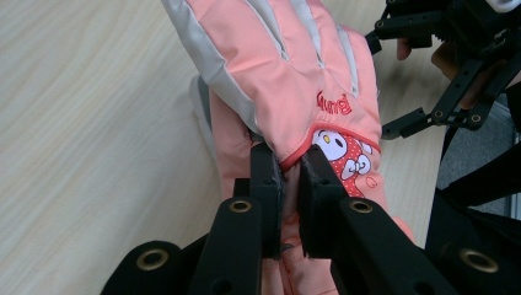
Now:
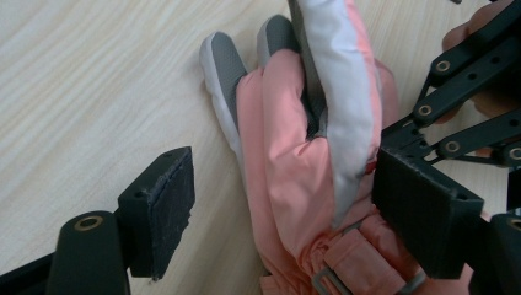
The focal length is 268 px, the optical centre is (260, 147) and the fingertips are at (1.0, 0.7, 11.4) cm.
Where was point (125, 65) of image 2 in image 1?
[132, 99]
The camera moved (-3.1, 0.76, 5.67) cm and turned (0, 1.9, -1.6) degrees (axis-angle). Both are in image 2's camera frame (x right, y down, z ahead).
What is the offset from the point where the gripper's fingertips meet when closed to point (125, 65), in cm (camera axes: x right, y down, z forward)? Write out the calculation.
Match in image 1: (132, 99)
Lens distortion: small
Corrected for the turn = (132, 99) rotated by (0, -1.9, 1.6) degrees = (122, 94)
Parallax in y = 94 − 65 = 29 px
Pixels from centre = 94 − 147 = -53 px
Depth = (focal length × move down − pixels from centre × move ahead) ÷ parallax = (268 × 0.76 − (-53) × 5.67) ÷ 29 = (203.68 − (-300.51)) ÷ 29 = 504.19 ÷ 29 = 17.4 cm
Right of the camera = (x − centre x) × depth ÷ focal length = (125 − 260) × 17.4 ÷ 268 = -8.8 cm
Down from the camera = (y − centre y) × depth ÷ focal length = (65 − 147) × 17.4 ÷ 268 = -5.3 cm
Offset = (right, down, depth) − fingertips = (-8.8, -5.3, 17.4) − (1.0, 0.7, 11.4) = (-9.8, -6.0, 6.0) cm
Between the fingers? no
